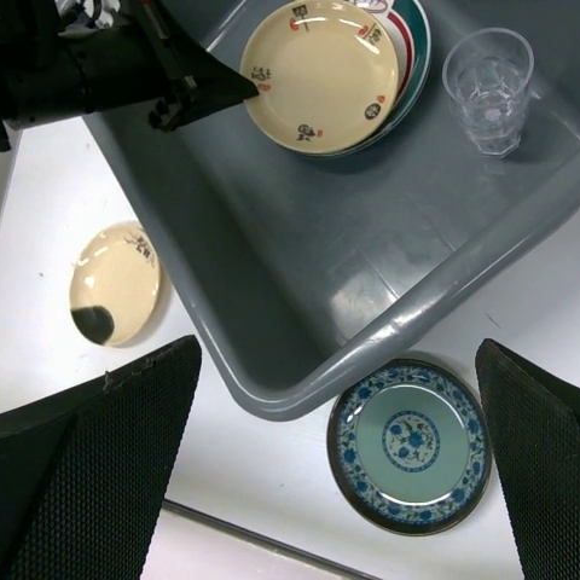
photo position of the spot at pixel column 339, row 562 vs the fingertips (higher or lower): Lower.
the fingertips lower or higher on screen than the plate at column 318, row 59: Lower.
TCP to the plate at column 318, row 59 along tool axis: 40.1 cm.
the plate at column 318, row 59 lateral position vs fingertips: Left by 3.4 cm.
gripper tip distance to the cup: 30.8 cm.
